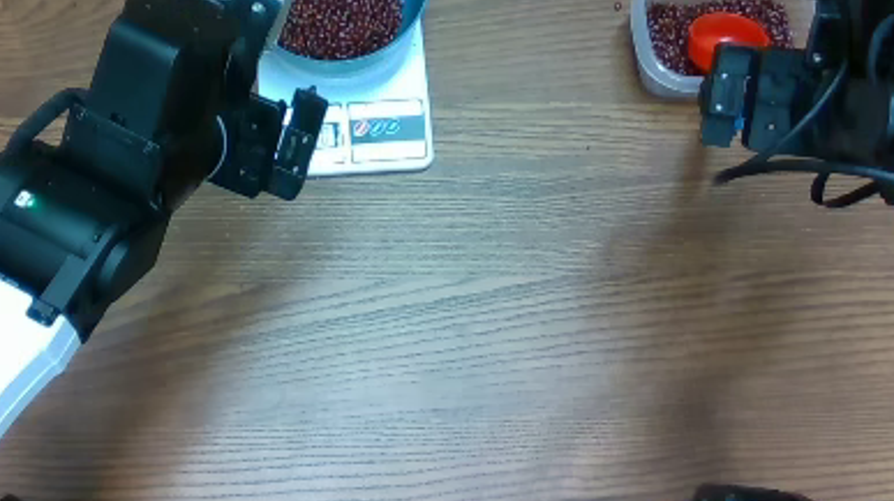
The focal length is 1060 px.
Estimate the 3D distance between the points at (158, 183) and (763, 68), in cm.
38.6
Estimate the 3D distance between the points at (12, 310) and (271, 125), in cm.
21.4
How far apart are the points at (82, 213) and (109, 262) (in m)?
0.025
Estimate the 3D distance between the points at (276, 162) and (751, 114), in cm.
29.9
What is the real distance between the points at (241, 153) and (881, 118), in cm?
33.8
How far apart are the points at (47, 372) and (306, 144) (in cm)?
22.6
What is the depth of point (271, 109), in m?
0.614
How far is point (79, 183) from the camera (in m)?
0.482
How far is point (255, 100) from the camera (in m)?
0.615
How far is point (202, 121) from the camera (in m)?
0.530
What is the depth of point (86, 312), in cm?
47.9
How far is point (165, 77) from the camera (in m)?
0.484
